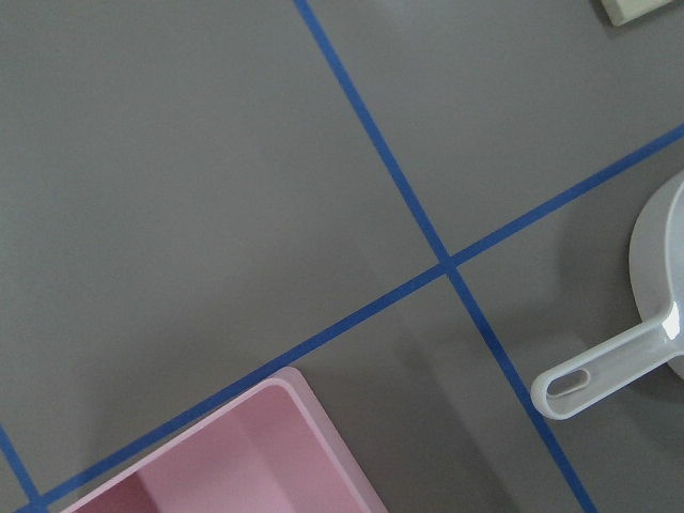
[INFO] distance camera to the spot at (673,441): 0.418 m.
[INFO] spatial distance the spot at (81,164) to the spot at (596,153): 0.447 m.
[INFO] the spot at (668,453) / the spot at (673,441) distance: 0.011 m.
[INFO] depth at the spot at (596,153): 0.429 m.
[INFO] the spot at (174,165) camera depth: 0.432 m.
